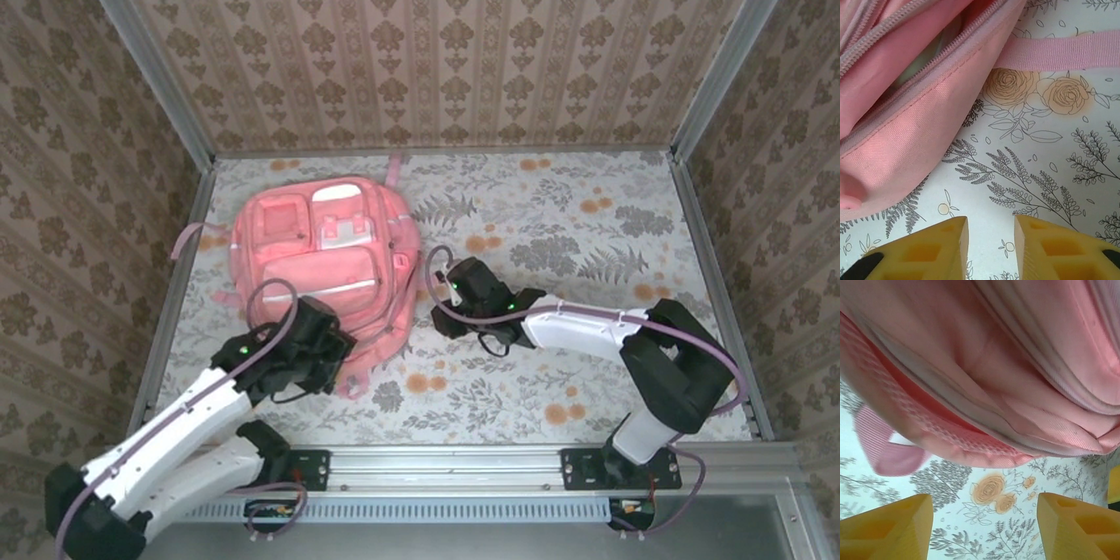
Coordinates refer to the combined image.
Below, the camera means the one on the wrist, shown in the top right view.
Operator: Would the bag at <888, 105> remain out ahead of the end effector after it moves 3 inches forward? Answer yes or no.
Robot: no
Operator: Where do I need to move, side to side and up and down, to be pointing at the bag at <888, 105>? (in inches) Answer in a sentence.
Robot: The alignment correction needed for the bag at <888, 105> in the gripper frame is 2.1 inches left and 1.5 inches up.
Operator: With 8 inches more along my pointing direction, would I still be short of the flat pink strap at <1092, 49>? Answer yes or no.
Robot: no
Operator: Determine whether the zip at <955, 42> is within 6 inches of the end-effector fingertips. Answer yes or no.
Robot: yes
